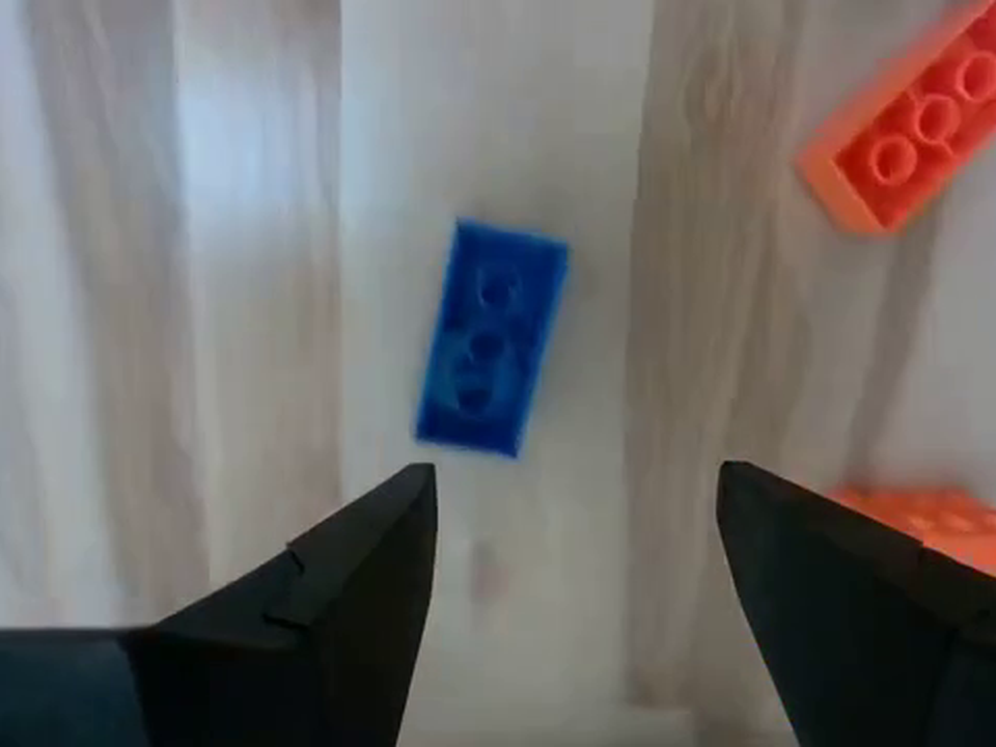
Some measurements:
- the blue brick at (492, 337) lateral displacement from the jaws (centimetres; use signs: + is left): 1.7
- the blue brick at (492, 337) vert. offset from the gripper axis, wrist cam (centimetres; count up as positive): 0.2
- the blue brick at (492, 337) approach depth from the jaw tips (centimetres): 8.6
